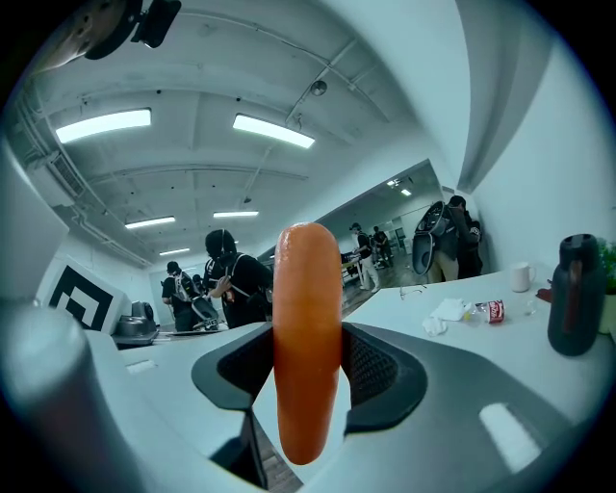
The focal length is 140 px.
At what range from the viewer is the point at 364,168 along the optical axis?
2532mm

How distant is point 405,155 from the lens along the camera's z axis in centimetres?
192.2

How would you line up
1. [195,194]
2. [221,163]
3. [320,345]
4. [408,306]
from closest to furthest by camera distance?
[320,345]
[408,306]
[221,163]
[195,194]

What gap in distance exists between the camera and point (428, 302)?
51.9 cm

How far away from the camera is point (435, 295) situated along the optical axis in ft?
1.810

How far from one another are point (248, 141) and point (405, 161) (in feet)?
8.785

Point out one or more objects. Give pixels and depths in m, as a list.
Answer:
- orange sausage (308, 328): 0.076 m

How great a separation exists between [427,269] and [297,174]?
3.379 metres

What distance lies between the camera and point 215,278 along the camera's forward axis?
2.908ft

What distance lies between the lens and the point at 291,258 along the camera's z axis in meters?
0.087

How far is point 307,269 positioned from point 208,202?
462.9 cm

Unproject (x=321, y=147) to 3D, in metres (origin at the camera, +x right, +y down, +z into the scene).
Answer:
(0.273, -2.125, 2.682)

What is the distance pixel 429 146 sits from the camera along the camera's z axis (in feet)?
5.252

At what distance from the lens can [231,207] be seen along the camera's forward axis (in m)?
4.199

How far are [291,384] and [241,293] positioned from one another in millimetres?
937

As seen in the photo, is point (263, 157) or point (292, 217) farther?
point (292, 217)

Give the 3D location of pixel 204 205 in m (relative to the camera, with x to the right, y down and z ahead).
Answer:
(-2.956, -1.251, 3.540)
